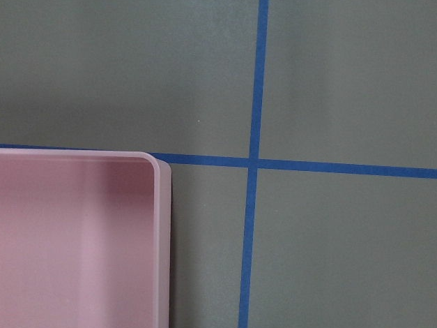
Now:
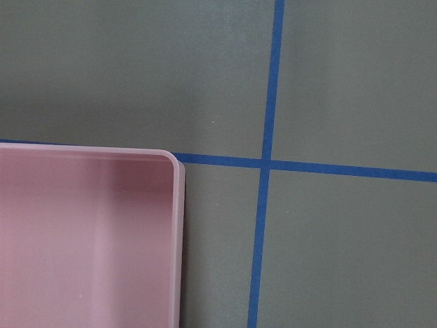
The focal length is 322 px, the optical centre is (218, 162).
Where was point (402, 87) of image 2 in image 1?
[391, 81]
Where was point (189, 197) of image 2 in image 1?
[176, 198]
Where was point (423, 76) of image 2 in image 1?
[413, 69]
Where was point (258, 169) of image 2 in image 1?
[246, 169]
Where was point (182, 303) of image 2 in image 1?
[171, 306]
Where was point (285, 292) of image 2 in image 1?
[276, 292]
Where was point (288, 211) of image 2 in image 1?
[277, 211]
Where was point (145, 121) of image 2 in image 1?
[129, 122]
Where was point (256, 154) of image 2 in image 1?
[243, 153]
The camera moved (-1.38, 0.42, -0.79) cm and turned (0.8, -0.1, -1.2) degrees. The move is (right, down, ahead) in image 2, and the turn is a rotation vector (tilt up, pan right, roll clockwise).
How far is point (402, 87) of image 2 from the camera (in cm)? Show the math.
Same point in image 1: (391, 81)
Lens distortion: small
Corrected for the turn = (391, 81) rotated by (-0.8, 0.1, 1.2) degrees = (393, 89)
Disparity in x = 393 - 402 = -9 px, too small to triangulate
Estimated depth ≈ 34.3 cm
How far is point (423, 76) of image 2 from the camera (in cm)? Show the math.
Same point in image 1: (413, 69)
Lens distortion: small
Corrected for the turn = (413, 69) rotated by (-0.8, 0.1, 1.2) degrees = (415, 78)
Disparity in x = 415 - 423 = -8 px, too small to triangulate
Estimated depth ≈ 34.2 cm
